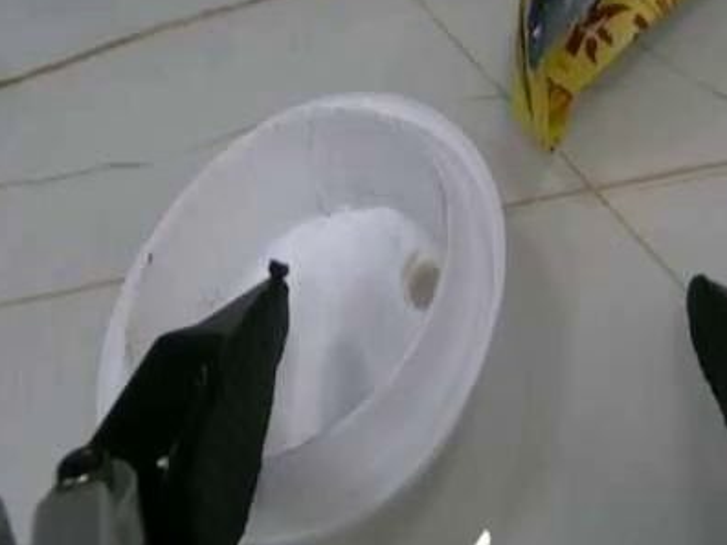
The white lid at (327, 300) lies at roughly 174 millimetres from the camera.
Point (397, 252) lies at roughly 171 millimetres from the camera.
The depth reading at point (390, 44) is 208 millimetres.
